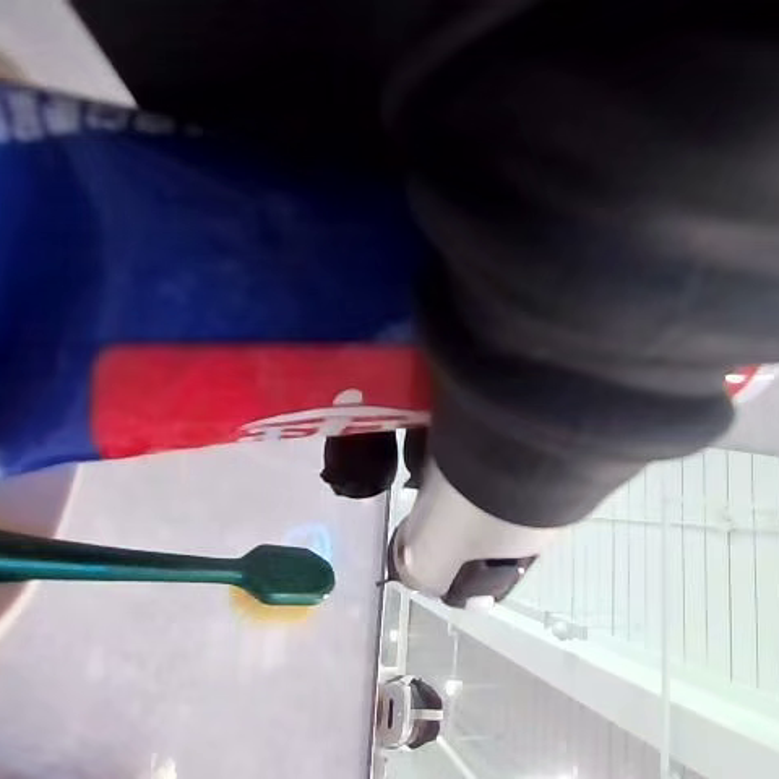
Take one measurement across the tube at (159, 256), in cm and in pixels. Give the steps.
True size ~ 4.9 cm
Edges: (159, 120), (159, 451)
Size in pixels = 451 - 120 = 331 px
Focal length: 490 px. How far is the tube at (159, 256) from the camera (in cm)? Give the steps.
Distance = focal length * true size / size in pixels = 490 * 4.9 / 331 = 7.3 cm
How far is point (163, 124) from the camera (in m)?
0.066
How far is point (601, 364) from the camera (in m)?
0.063
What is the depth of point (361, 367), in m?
0.086
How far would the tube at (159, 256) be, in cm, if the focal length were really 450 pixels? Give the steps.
Distance = focal length * true size / size in pixels = 450 * 4.9 / 331 = 6.7 cm
